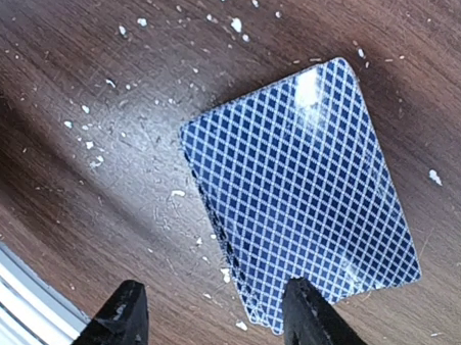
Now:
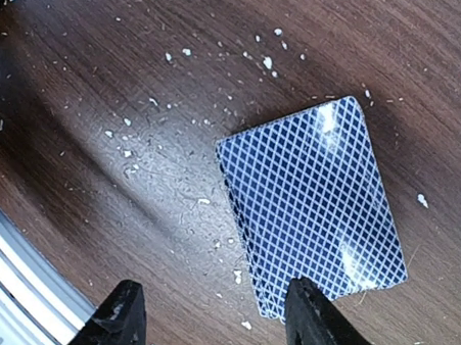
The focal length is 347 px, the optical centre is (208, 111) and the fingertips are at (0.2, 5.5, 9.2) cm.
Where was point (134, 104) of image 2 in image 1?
[90, 88]
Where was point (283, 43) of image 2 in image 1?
[253, 0]
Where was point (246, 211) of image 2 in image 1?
[220, 208]
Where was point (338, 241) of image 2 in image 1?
[337, 236]
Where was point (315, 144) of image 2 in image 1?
[300, 120]
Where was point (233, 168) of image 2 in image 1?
[200, 157]
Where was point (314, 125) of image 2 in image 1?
[296, 96]
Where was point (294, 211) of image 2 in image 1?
[280, 204]
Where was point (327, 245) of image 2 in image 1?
[323, 241]
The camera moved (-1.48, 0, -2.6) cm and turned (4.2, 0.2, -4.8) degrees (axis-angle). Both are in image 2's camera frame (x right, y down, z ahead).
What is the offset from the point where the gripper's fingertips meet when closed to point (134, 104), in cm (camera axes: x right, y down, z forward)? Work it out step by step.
In image 1: (90, 88)
Lens distortion: small
Without the rotation = (90, 88) rotated by (-4.2, -0.2, 4.8) degrees = (90, 104)
Shift in x = 90 - 134 = -44 px
Pixels from centre = 90 - 208 = -118 px
Depth = (focal length * move right - pixels from centre * move ahead) / shift = (347 * (-1.48) - (-118) * (-2.6)) / (-44) = (-513.56 - 306.8) / (-44) = -820.36 / (-44) = 18.6 cm
Right of the camera = (x - centre x) * depth / focal length = (134 - 208) * 18.6 / 347 = -4.0 cm
Down from the camera = (y - centre y) * depth / focal length = (104 - 111) * 18.6 / 347 = -0.4 cm
Offset = (right, down, depth) - fingertips = (-4.0, -0.4, 18.6) - (0.2, 5.5, 9.2) = (-4.2, -5.9, 9.4) cm
Between the fingers? no
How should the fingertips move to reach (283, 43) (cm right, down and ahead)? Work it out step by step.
In image 1: (253, 0)
Lens distortion: small
Without the rotation = (253, 0) rotated by (-4.2, -0.2, 4.8) degrees = (259, 31)
Shift in x = 259 - 283 = -24 px
Pixels from centre = 259 - 208 = 51 px
Depth = (focal length * move right - pixels from centre * move ahead) / shift = (347 * (-1.48) - 51 * (-2.6)) / (-24) = (-513.56 - (-132.6)) / (-24) = -380.96 / (-24) = 15.9 cm
Right of the camera = (x - centre x) * depth / focal length = (283 - 208) * 15.9 / 347 = 3.4 cm
Down from the camera = (y - centre y) * depth / focal length = (43 - 111) * 15.9 / 347 = -3.1 cm
Offset = (right, down, depth) - fingertips = (3.4, -3.1, 15.9) - (0.2, 5.5, 9.2) = (3.2, -8.6, 6.7) cm
Between the fingers? no
